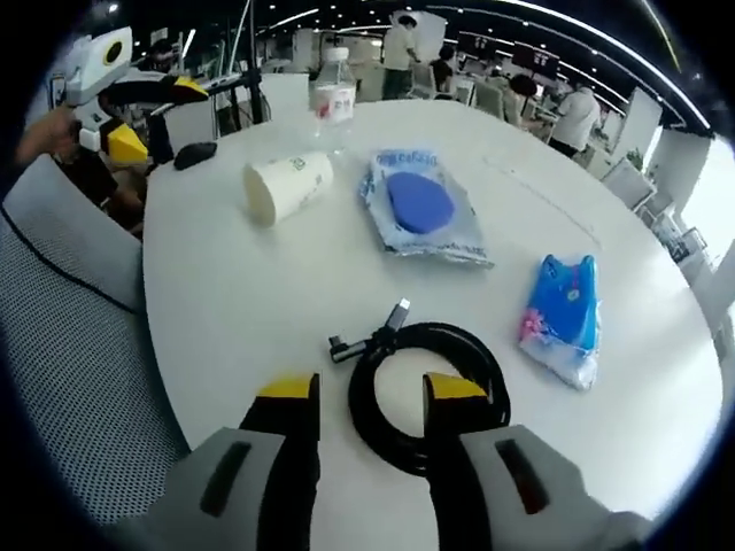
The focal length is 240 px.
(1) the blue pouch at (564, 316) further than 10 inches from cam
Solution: No
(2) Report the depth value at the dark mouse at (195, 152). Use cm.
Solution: 33.4 centimetres
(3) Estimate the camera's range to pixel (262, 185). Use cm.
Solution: 19.8 centimetres
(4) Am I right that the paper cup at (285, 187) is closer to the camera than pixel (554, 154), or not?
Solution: Yes
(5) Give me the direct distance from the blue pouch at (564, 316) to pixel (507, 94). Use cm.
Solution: 227.8 centimetres
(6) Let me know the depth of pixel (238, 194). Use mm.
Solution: 277 millimetres
